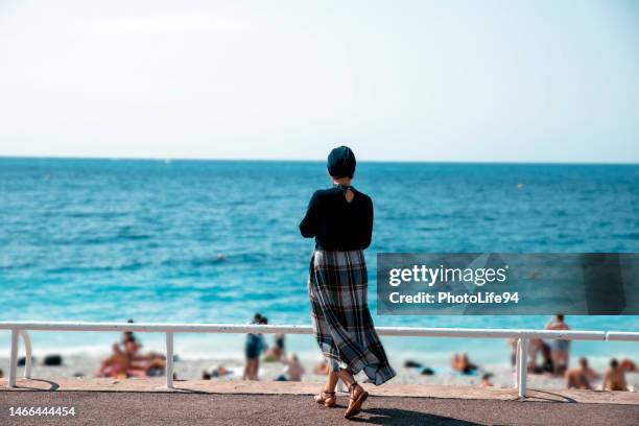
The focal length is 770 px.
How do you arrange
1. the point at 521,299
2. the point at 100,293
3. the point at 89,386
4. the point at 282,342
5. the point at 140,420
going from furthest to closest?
the point at 100,293
the point at 282,342
the point at 521,299
the point at 89,386
the point at 140,420

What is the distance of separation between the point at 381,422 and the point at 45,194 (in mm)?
63663

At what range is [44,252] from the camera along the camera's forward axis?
35.2 m

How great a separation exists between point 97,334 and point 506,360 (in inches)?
376

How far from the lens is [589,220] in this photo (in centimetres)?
5056

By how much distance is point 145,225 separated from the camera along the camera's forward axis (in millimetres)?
45062

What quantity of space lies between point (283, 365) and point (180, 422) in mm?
10689

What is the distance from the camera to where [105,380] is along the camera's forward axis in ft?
19.5

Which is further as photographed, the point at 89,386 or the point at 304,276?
the point at 304,276

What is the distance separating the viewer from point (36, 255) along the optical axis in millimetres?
34219

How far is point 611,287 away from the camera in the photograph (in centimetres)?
760

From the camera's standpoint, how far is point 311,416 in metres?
4.89

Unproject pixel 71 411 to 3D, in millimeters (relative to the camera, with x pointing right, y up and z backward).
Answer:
(-1599, -1283, -4953)

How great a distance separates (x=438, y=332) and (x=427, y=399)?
0.47 m

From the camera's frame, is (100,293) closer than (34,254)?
Yes

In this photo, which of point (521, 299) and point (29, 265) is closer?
point (521, 299)

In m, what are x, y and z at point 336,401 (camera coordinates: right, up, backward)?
(0.12, -1.29, -5.26)

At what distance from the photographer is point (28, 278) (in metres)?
28.9

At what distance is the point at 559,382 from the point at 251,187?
64.0 metres

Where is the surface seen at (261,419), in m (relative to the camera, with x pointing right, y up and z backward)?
(-0.36, -1.29, -4.81)

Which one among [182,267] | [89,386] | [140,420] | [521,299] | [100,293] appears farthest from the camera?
[182,267]

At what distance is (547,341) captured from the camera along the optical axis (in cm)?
1485

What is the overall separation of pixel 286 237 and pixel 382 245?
5.21 metres
